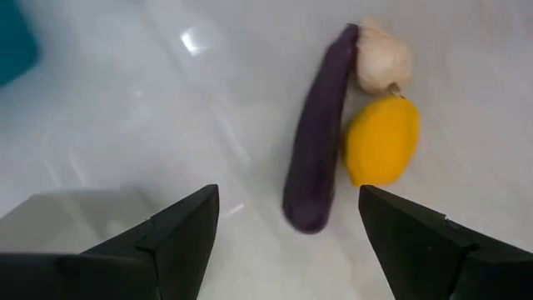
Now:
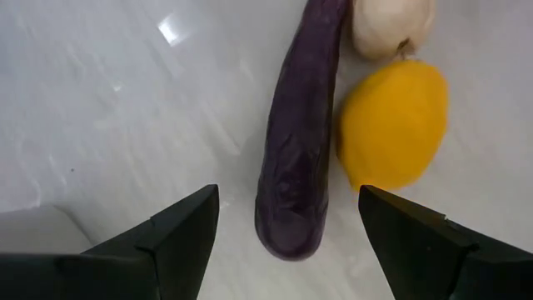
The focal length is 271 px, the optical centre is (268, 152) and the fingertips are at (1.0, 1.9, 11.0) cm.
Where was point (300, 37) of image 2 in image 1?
[319, 77]
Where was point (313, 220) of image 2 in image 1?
[323, 204]
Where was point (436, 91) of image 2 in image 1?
[412, 119]
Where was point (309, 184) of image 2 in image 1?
[321, 182]
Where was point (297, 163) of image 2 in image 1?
[314, 167]
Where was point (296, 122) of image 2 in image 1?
[314, 138]
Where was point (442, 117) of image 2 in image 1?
[416, 138]
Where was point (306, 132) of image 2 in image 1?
[321, 145]
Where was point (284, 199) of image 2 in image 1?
[303, 191]
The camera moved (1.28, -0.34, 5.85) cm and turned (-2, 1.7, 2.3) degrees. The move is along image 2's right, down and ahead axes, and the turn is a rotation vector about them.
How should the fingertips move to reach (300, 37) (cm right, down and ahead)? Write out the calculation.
In image 1: (319, 77)
Lens distortion: small
With the camera's turn undone = (319, 77) rotated by (2, -1.7, -2.3) degrees = (308, 65)
Shift in y = 65 - 37 = 28 px
Pixels from centre = 65 - 152 = -87 px
Depth = (focal length * move down - pixels from centre * move ahead) / shift = (271 * (-0.34) - (-87) * 5.85) / 28 = (-92.14 - (-508.95)) / 28 = 416.81 / 28 = 14.9 cm
Right of the camera = (x - centre x) * depth / focal length = (300 - 268) * 14.9 / 271 = 1.8 cm
Down from the camera = (y - centre y) * depth / focal length = (37 - 152) * 14.9 / 271 = -6.3 cm
Offset = (right, down, depth) - fingertips = (1.8, -6.3, 14.9) - (1.0, 1.9, 11.0) = (0.8, -8.2, 3.9) cm
Is that point where the fingertips would close? no
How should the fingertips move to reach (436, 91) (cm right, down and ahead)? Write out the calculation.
In image 1: (412, 119)
Lens distortion: small
With the camera's turn undone = (412, 119) rotated by (2, -1.7, -2.3) degrees = (401, 104)
Shift in x = 401 - 436 = -35 px
Pixels from centre = 401 - 268 = 133 px
Depth = (focal length * move right - pixels from centre * move ahead) / shift = (271 * 1.28 - 133 * 5.85) / (-35) = (346.88 - 778.05) / (-35) = -431.17 / (-35) = 12.3 cm
Right of the camera = (x - centre x) * depth / focal length = (436 - 268) * 12.3 / 271 = 7.6 cm
Down from the camera = (y - centre y) * depth / focal length = (91 - 152) * 12.3 / 271 = -2.8 cm
Offset = (right, down, depth) - fingertips = (7.6, -2.8, 12.3) - (1.0, 1.9, 11.0) = (6.6, -4.7, 1.3) cm
Is that point where the fingertips would close? no
